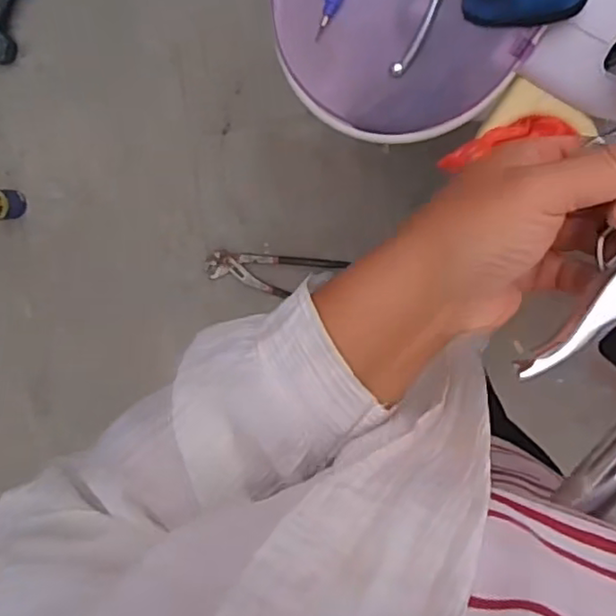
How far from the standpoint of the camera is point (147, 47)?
1.330 m

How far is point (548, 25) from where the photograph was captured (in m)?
0.590

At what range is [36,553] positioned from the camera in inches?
10.52

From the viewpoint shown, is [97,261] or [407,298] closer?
[407,298]

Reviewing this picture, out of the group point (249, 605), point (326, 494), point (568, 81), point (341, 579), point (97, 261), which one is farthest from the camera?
point (97, 261)

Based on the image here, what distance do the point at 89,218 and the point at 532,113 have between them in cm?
97.6

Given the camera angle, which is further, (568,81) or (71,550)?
(568,81)

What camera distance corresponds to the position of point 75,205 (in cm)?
142.5

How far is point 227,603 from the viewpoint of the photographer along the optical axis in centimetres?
19.1

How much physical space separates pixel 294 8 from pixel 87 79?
0.907 metres

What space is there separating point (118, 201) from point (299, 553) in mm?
1240

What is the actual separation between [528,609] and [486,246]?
5.12 inches

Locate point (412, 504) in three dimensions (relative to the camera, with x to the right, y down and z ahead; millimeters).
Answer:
(38, 71, 247)

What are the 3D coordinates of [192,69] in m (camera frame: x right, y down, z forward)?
(-0.249, -0.511, 1.314)

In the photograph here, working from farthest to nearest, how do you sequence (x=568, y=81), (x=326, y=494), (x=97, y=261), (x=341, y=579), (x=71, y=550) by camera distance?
1. (x=97, y=261)
2. (x=568, y=81)
3. (x=71, y=550)
4. (x=326, y=494)
5. (x=341, y=579)

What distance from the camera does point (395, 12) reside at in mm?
605

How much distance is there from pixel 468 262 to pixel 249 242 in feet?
3.599

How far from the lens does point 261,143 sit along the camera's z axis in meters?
1.309

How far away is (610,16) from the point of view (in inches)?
22.90

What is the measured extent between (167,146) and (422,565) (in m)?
1.243

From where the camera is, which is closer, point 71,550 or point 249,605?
point 249,605

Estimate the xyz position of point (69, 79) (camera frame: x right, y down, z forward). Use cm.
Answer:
(-53.4, -51.3, 136.4)

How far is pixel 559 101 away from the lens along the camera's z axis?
2.086 ft
